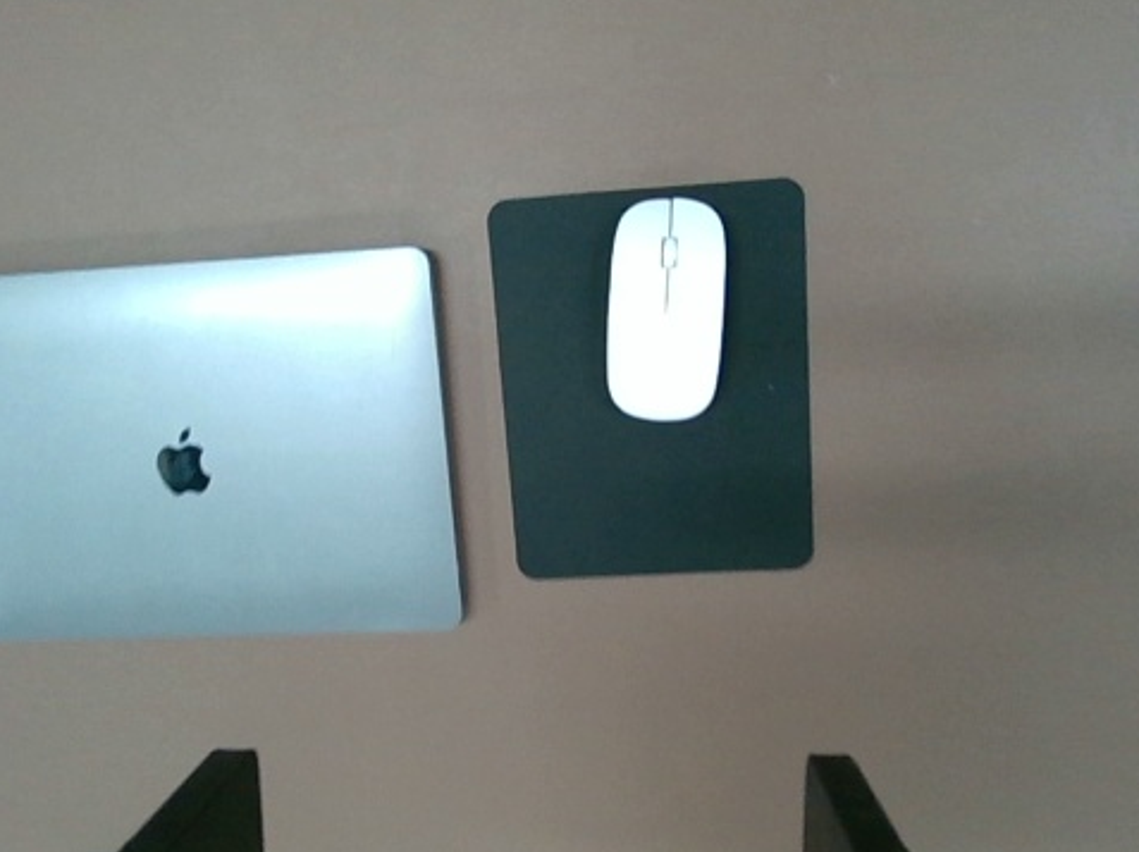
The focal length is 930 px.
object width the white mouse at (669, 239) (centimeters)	5.7
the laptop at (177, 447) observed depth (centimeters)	51.5
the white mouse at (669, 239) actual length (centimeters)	11.2
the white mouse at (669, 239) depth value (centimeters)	46.0
